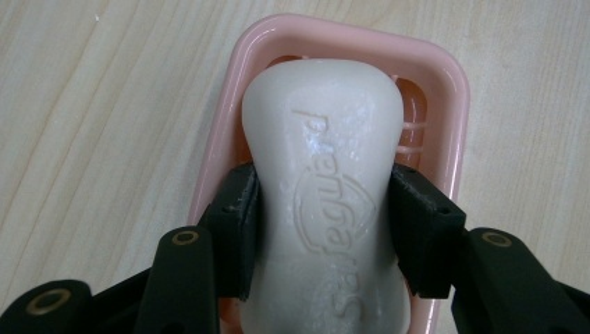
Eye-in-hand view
<question>I'm trying to tell which is farther from the camera, the spot at pixel [259, 227] or the spot at pixel [415, 78]. Format: JSON</question>
<answer>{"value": "spot at pixel [415, 78]"}</answer>
<question>What's the camera's distance to the spot at pixel [375, 25]? [cm] Format: JSON</question>
<answer>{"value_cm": 14.0}</answer>
<question>How much distance lies between the spot at pixel [546, 203] and the spot at pixel [375, 25], point to point? [cm] Format: JSON</question>
<answer>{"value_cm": 11.0}</answer>
<question>what's the real distance the spot at pixel [118, 100] to the spot at pixel [216, 52]
[cm] Format: JSON</question>
<answer>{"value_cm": 4.9}</answer>
